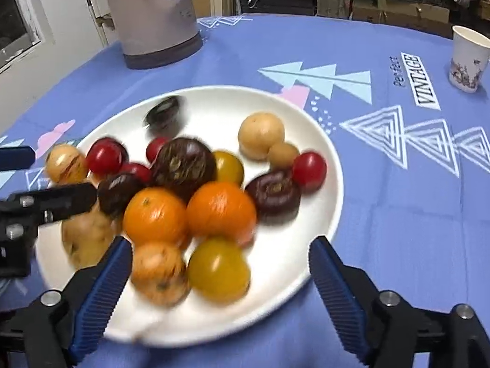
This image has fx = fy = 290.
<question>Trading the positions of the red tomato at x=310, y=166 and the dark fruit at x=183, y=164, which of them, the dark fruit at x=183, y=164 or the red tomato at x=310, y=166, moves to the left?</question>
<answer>the red tomato</answer>
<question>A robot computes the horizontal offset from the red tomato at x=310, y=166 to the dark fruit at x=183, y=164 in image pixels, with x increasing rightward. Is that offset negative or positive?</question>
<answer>negative</answer>
